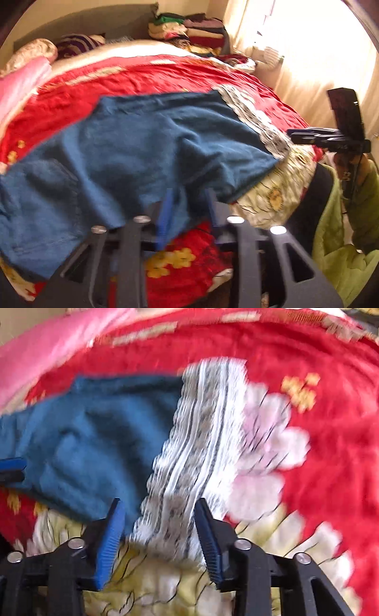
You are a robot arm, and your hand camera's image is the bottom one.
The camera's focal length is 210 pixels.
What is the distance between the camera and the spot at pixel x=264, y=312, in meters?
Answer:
0.416 m
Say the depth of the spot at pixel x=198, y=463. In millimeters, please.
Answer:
173 mm
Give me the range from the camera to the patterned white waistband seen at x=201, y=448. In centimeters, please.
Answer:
18.1 cm
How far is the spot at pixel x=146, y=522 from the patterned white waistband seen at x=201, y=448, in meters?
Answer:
0.077 m
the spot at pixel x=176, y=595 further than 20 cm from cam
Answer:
No
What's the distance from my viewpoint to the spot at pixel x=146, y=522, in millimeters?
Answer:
153 mm
